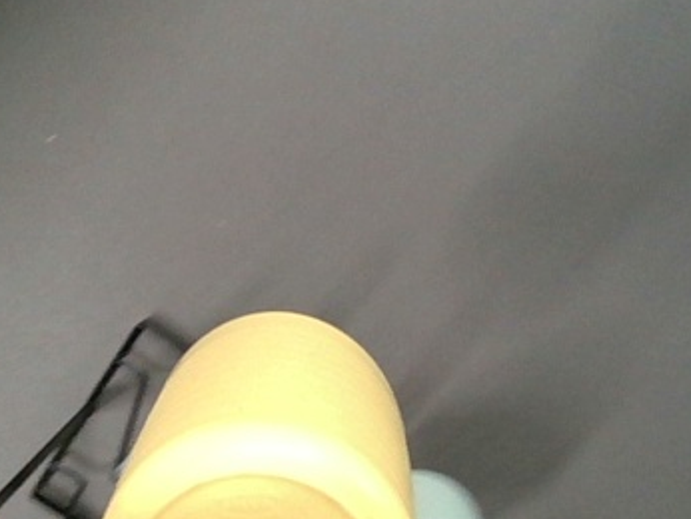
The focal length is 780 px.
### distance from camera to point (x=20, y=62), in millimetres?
441 mm.

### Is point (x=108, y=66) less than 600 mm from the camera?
Yes.

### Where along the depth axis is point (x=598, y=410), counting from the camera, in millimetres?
478 mm.

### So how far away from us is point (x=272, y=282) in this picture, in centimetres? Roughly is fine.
46 cm.

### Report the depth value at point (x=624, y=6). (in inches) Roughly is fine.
18 in.

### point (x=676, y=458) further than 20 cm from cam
Yes.

